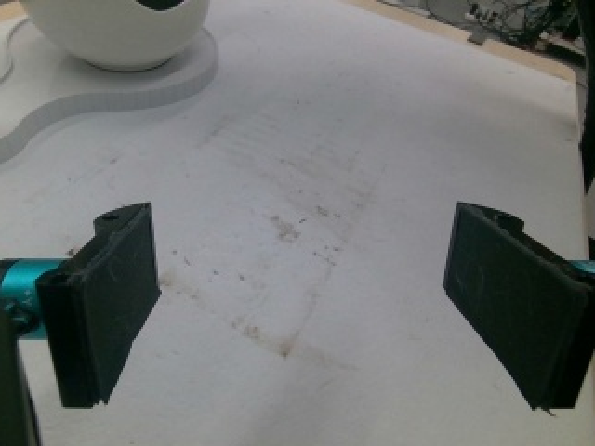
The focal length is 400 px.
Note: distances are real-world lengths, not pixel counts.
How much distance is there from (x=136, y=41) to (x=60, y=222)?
0.14 metres

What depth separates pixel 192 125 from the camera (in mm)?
292

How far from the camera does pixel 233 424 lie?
15.8 cm

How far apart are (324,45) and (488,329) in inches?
16.28

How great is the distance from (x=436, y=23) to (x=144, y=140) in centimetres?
50.2

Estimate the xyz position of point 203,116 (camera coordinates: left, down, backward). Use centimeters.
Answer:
(7.2, -8.2, -30.4)

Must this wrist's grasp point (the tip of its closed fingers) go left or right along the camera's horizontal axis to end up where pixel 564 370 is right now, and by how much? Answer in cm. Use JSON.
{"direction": "right", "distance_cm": 4.6}

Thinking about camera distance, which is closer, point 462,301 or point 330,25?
point 462,301

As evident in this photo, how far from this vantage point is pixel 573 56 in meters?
2.37

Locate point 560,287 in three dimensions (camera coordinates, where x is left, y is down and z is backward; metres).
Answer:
(-0.046, 0.011, -0.075)

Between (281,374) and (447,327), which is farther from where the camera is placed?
(447,327)

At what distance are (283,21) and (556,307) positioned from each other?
1.569 feet

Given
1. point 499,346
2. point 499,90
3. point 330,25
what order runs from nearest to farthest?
point 499,346, point 499,90, point 330,25

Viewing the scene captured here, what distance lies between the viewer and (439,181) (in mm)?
306

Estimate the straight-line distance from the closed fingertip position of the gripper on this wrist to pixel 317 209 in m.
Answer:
0.14

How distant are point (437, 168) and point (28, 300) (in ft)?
0.98

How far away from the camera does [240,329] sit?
18.7 centimetres

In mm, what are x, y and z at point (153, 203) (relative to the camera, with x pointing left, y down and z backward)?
(85, -11, -230)

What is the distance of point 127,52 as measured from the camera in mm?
272

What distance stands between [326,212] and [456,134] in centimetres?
17.5

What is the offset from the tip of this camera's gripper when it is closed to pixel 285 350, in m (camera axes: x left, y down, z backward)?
(0.007, 0.052, -0.073)

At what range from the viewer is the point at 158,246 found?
209 millimetres

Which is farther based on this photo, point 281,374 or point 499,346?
point 281,374

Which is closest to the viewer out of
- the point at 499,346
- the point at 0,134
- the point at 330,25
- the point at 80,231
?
the point at 499,346

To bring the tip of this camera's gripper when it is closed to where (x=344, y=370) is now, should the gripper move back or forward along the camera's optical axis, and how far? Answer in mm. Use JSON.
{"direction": "forward", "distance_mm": 72}

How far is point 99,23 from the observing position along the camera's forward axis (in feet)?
0.82

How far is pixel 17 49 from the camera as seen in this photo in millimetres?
294
